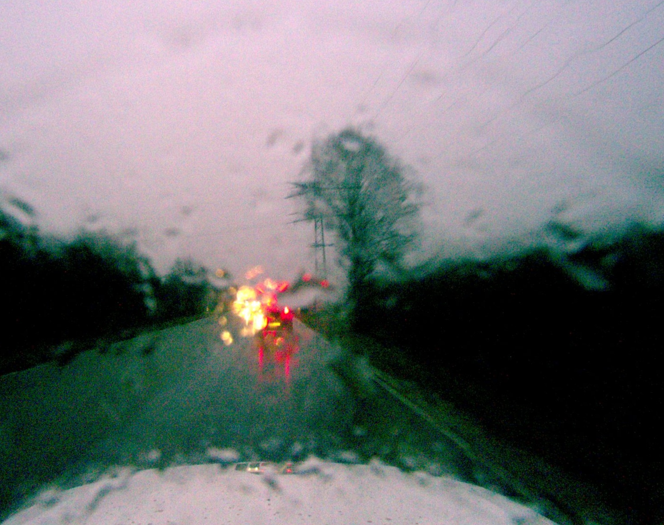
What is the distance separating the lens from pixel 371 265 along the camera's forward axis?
26.3 m

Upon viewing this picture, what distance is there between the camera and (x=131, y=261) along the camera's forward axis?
29.6m

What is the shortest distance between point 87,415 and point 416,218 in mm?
22756

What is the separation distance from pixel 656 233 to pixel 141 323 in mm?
30598

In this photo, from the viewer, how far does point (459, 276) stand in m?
12.7

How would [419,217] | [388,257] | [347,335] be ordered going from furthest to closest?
[388,257] > [419,217] > [347,335]

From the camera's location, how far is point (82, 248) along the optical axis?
2162 cm

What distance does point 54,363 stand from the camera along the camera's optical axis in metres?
9.85

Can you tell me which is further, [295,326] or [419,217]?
[419,217]

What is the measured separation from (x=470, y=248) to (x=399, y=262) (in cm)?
1218

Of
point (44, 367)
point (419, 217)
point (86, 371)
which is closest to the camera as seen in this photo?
point (86, 371)

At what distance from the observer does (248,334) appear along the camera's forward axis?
17.2 metres

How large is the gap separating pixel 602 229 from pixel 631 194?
113cm

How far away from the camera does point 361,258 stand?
2686cm

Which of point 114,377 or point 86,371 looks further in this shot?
point 86,371

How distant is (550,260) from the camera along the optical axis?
8290mm

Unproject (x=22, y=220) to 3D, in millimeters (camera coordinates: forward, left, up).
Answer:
(17320, 13670, 1900)

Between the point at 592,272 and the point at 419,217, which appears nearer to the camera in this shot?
the point at 592,272

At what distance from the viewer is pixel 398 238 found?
82.9ft

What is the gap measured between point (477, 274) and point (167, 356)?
7.91m

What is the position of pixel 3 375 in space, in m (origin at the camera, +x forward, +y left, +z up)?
(8.01, 6.97, -2.35)

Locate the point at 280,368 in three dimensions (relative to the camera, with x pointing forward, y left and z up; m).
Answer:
(17.24, 2.16, -4.30)

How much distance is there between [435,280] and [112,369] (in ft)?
31.9
